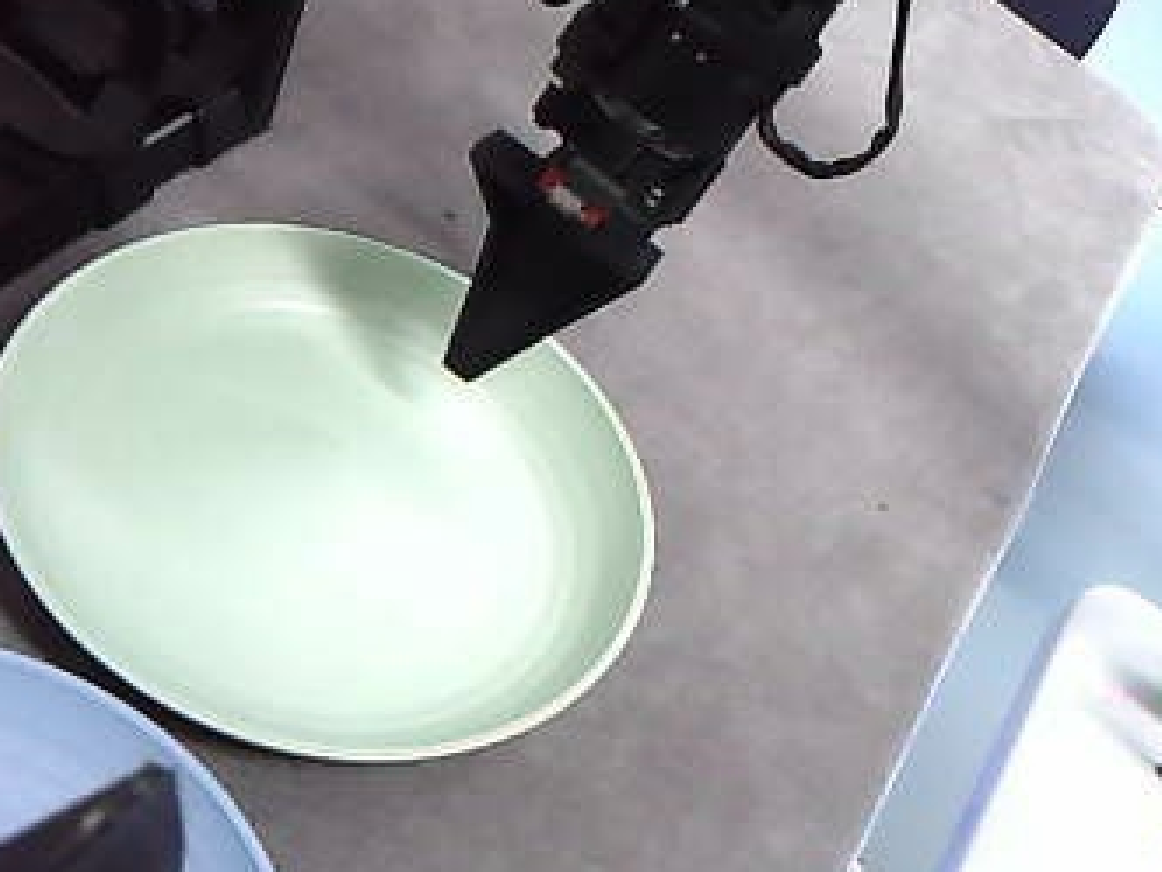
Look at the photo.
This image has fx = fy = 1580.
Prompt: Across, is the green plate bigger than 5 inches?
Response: Yes

